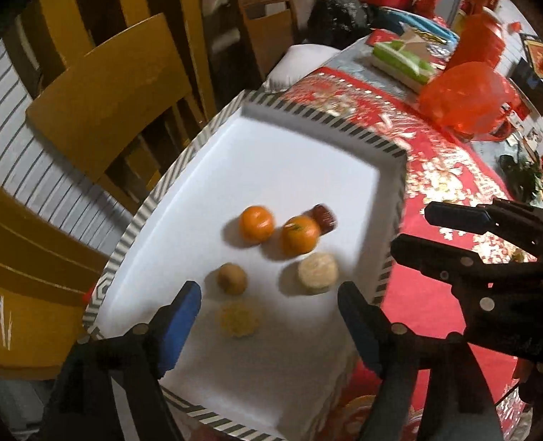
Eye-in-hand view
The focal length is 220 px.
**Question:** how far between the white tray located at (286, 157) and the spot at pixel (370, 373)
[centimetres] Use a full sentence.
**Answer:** The actual distance between the white tray located at (286, 157) and the spot at pixel (370, 373) is close to 25.1 centimeters.

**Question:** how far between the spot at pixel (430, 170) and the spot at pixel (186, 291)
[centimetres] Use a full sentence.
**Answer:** The actual distance between the spot at pixel (430, 170) and the spot at pixel (186, 291) is close to 33.9 centimeters.

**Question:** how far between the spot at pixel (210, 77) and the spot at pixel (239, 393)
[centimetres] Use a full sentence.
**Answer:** The actual distance between the spot at pixel (210, 77) and the spot at pixel (239, 393) is close to 86.7 centimeters.

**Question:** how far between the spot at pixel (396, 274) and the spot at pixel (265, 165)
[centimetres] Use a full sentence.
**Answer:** The actual distance between the spot at pixel (396, 274) and the spot at pixel (265, 165) is close to 18.6 centimeters.

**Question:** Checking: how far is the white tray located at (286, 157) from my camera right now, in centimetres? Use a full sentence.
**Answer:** The depth of the white tray located at (286, 157) is 24.8 centimeters.

